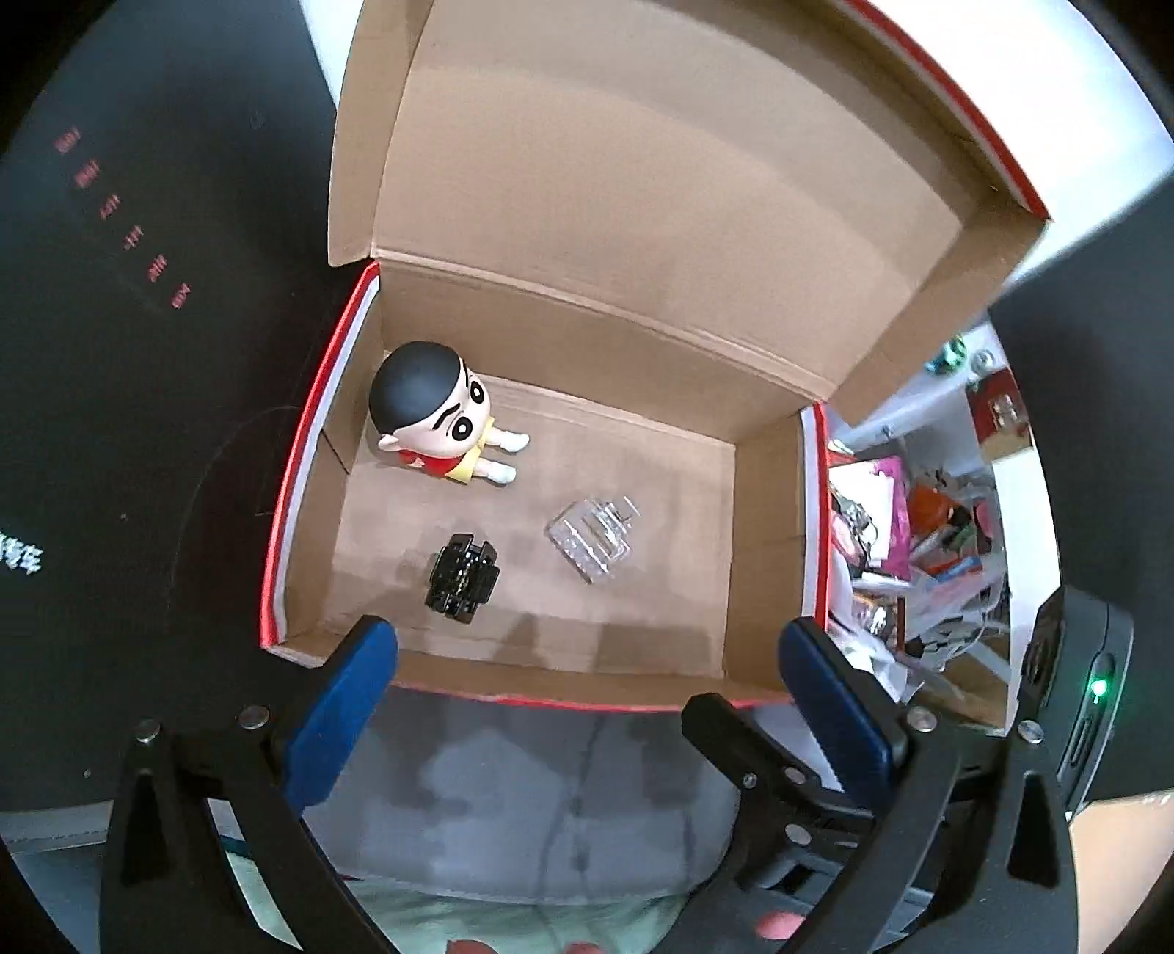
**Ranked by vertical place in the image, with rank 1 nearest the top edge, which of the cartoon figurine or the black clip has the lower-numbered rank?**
the cartoon figurine

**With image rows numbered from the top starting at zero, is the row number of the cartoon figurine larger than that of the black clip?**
no

